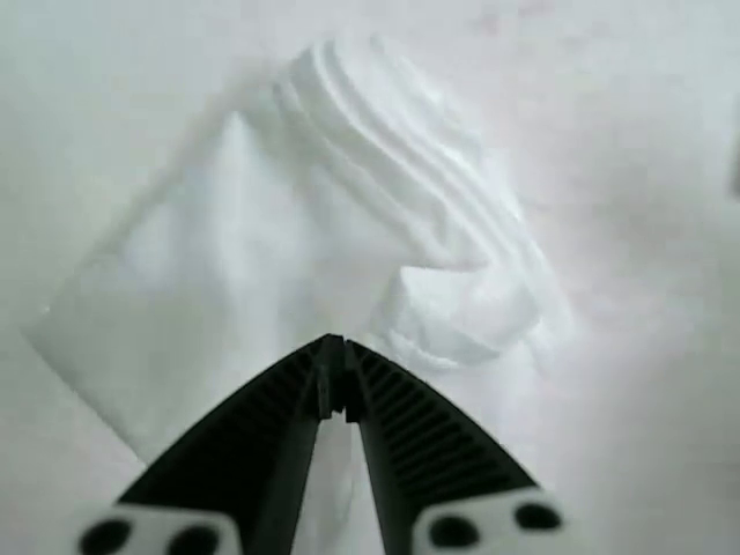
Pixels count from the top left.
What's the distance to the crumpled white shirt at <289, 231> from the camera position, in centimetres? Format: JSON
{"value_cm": 19.7}

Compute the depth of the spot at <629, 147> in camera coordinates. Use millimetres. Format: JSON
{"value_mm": 186}

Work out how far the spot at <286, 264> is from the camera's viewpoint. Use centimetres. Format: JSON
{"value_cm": 19.9}

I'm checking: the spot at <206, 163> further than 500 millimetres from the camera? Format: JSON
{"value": false}

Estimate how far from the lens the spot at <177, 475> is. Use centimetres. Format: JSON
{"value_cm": 8.6}

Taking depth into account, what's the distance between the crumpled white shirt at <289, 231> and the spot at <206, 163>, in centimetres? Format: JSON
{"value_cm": 3.9}

